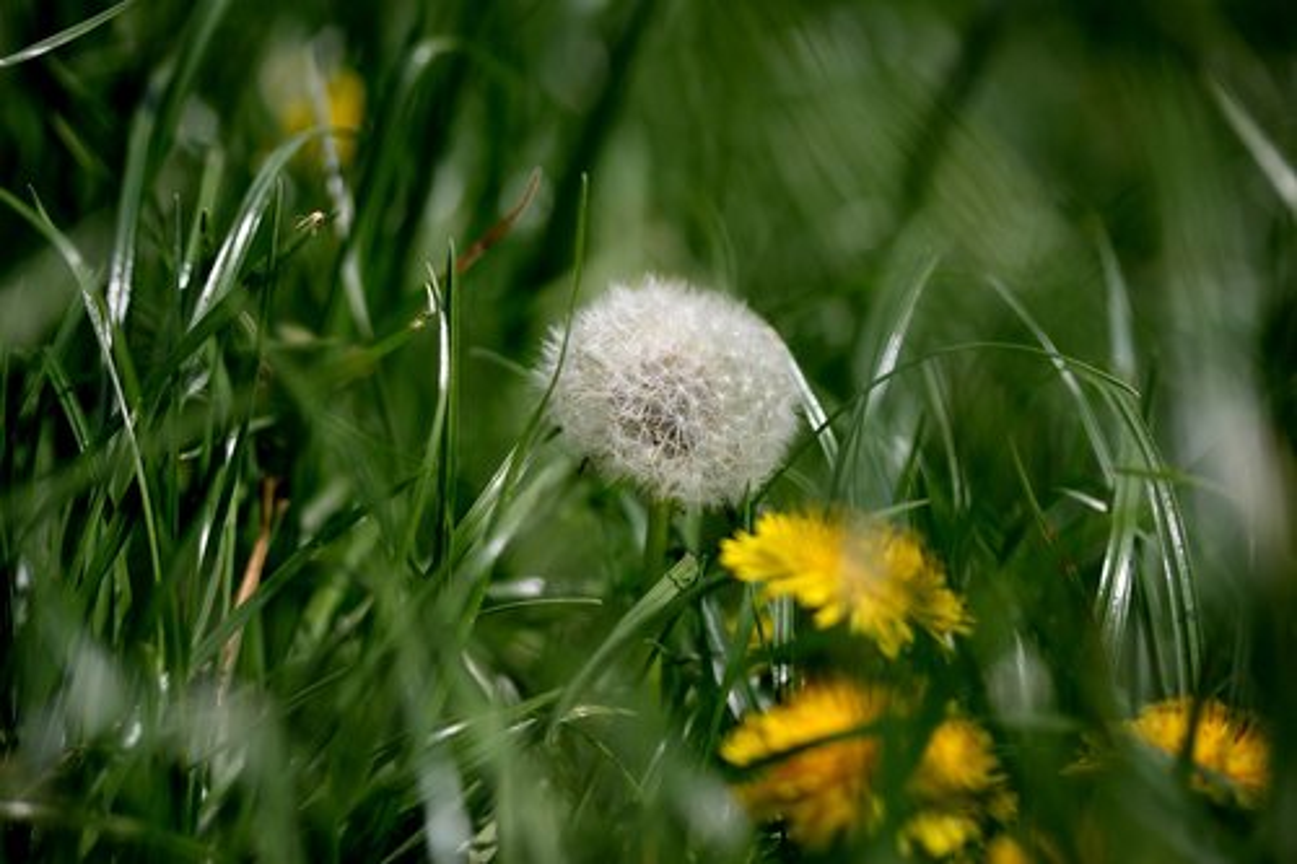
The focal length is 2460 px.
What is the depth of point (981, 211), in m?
0.525
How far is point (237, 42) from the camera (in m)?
0.528
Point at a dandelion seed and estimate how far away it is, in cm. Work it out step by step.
Position in the image: (675, 390)
Edge pixels: (551, 336), (789, 442)
Size in the image = √((789 - 551)² + (442 - 336)²) = 261 px
Real size ≈ 4.2 cm
Distance from the camera = focal length · real size / size in the image = 2460 · 4.2 / 261 = 39.6 cm
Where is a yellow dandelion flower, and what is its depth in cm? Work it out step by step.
Position in the image: (849, 574)
Edge pixels: (725, 540), (971, 618)
Size in the image = √((971 - 725)² + (618 - 540)²) = 258 px
Real size ≈ 3.8 cm
Distance from the camera = focal length · real size / size in the image = 2460 · 3.8 / 258 = 36.2 cm
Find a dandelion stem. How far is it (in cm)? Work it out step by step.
Position in the image: (657, 538)
Edge pixels: (647, 585), (662, 499)
Size in the image = √((662 - 647)² + (585 - 499)²) = 87 px
Real size ≈ 1.4 cm
Distance from the camera = focal length · real size / size in the image = 2460 · 1.4 / 87 = 39.6 cm
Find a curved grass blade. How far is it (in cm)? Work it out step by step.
Position in the image: (880, 377)
Edge pixels: (839, 496), (929, 252)
Size in the image = √((929 - 839)² + (496 - 252)²) = 260 px
Real size ≈ 4.5 cm
Distance from the camera = focal length · real size / size in the image = 2460 · 4.5 / 260 = 42.6 cm
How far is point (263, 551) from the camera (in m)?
0.426
